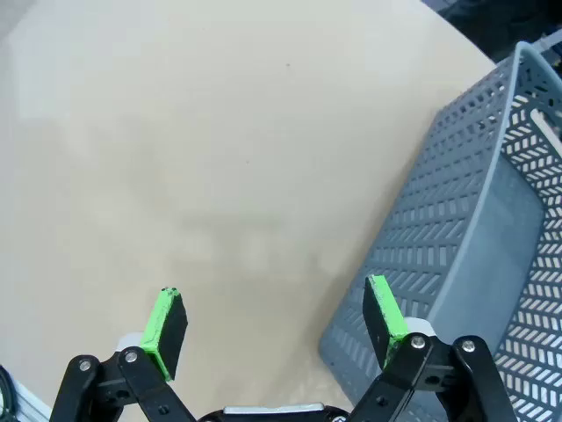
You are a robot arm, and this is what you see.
The spot at [255, 207] appears at a camera distance of 25.2 cm.
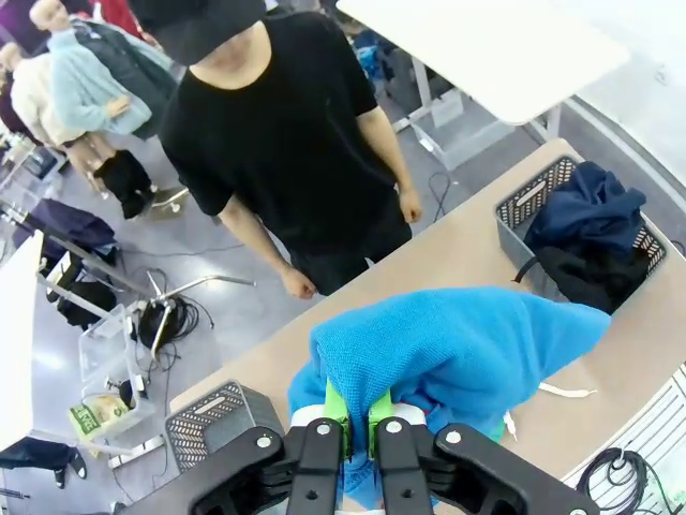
The spot at [103, 353] appears at a camera distance of 232.8 cm.
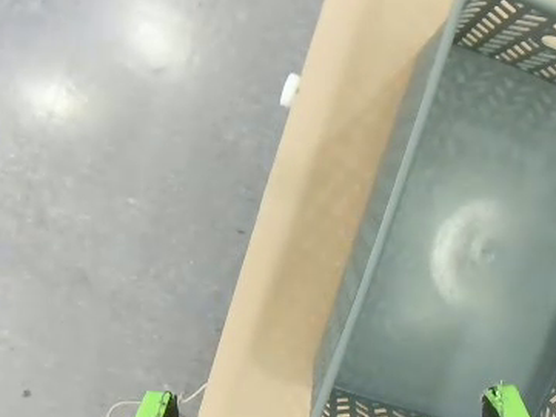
The spot at [453, 214] appears at a camera distance of 40.3 cm.
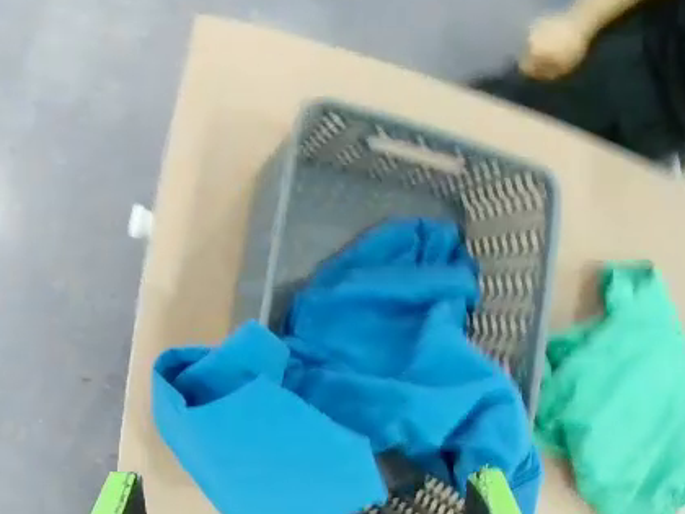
The spot at [203, 237] appears at a camera distance of 46.6 cm.
